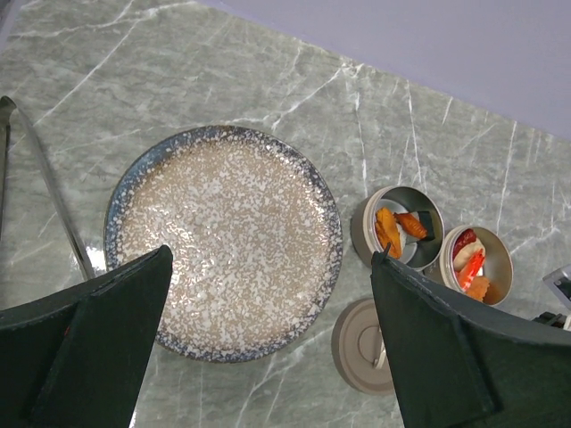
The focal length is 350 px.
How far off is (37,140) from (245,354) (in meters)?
0.323

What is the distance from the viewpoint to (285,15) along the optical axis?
495 mm

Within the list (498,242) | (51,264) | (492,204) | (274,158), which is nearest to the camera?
(51,264)

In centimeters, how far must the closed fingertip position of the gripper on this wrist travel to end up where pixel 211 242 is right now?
26.4

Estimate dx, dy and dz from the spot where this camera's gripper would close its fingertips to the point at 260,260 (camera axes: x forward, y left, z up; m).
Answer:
(0.266, 0.023, -0.035)

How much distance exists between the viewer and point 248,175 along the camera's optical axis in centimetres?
43.5

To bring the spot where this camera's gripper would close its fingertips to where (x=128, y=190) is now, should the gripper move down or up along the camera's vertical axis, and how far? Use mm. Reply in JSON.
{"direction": "up", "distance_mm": 46}

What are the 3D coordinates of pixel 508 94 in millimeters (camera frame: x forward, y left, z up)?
(588, -383, 208)

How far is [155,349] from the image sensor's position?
36.5 cm

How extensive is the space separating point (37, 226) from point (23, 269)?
0.044m

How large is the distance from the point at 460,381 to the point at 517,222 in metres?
0.623

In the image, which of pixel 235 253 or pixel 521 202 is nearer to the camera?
pixel 235 253

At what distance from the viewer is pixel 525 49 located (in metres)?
0.502

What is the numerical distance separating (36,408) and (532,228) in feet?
2.318

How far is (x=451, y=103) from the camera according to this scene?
59.8cm

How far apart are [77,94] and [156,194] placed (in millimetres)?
151

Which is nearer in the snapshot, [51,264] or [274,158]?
[51,264]

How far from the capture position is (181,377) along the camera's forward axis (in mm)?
367

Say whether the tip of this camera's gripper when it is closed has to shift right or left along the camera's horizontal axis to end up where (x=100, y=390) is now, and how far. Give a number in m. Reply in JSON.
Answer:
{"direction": "left", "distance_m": 0.044}

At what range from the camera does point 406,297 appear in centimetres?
10.6

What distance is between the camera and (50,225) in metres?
0.360

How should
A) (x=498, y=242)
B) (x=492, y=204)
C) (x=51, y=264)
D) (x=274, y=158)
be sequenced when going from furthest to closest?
(x=492, y=204) > (x=498, y=242) > (x=274, y=158) > (x=51, y=264)

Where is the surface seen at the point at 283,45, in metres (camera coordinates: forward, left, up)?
(0.510, 0.002, 0.250)

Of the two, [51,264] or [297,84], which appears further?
[297,84]

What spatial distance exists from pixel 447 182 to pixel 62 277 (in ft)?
1.767

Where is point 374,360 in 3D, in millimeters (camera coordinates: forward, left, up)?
(424, -110, -176)

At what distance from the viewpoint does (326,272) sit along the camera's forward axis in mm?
432
